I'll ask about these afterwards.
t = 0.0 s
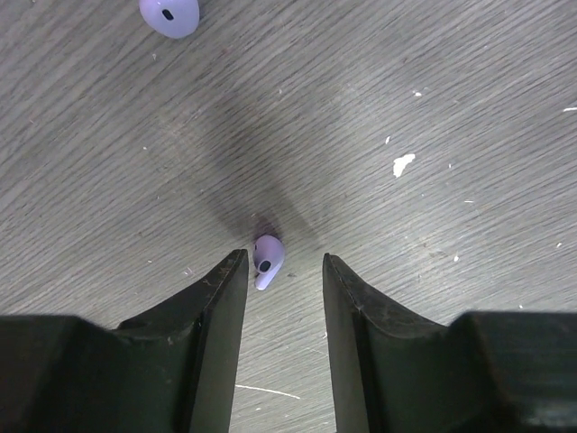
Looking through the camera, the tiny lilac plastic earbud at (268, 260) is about 14.4 cm away.
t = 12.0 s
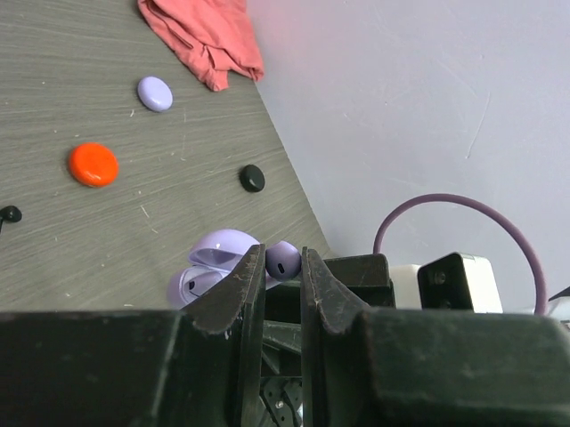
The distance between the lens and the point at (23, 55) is 36.8 cm.
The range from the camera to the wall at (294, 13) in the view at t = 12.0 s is 70.2 cm.
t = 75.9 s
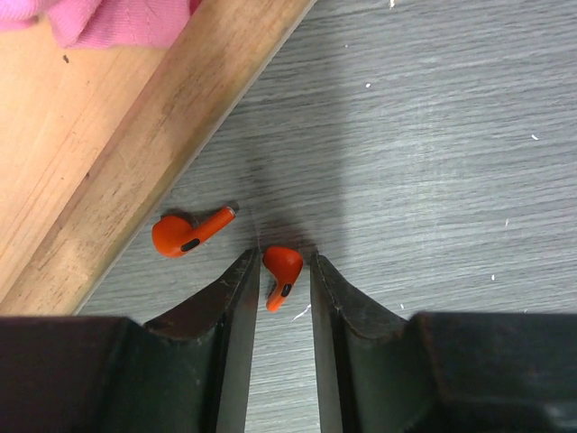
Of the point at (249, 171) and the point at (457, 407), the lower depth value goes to the point at (457, 407).
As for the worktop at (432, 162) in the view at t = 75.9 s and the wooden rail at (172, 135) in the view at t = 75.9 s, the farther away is the worktop.
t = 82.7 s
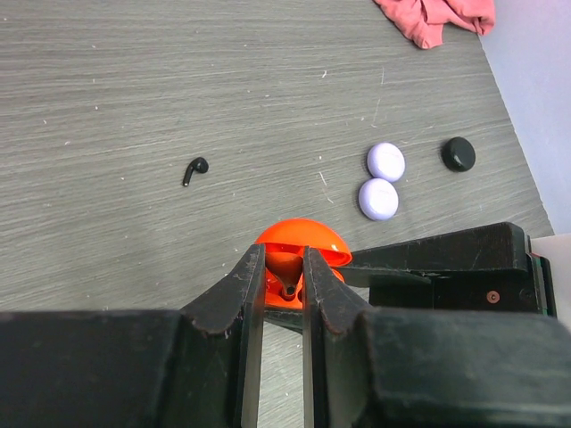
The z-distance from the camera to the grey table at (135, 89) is 33.3 cm.
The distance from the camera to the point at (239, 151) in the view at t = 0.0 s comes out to 13.0 cm.
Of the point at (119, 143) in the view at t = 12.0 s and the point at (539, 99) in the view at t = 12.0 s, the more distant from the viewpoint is the point at (539, 99) in the view at t = 12.0 s.
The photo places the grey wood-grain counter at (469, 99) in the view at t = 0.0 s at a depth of 12.3 cm.
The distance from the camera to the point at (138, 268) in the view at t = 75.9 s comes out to 15.0 cm.
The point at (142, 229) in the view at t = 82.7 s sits 30.8 cm from the camera.
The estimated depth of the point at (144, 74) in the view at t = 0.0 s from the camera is 11.3 cm.
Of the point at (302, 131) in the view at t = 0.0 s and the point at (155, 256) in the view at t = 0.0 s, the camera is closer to the point at (302, 131) in the view at t = 0.0 s.
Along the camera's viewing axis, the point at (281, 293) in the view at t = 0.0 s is 17.7 cm out.
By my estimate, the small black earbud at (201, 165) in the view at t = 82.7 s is 33.3 cm from the camera.
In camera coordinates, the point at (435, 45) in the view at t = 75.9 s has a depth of 12.0 cm.
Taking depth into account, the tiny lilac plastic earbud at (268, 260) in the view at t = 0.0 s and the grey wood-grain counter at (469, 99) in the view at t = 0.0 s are 9.5 cm apart.
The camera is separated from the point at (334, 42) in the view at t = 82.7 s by 44.5 cm.
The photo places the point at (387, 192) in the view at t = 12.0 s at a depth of 70.9 cm.
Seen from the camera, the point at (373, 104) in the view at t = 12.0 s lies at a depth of 67.4 cm.
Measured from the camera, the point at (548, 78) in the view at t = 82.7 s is 54.2 cm away.
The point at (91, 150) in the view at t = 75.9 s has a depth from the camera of 12.5 cm.
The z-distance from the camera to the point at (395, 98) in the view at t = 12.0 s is 65.2 cm.
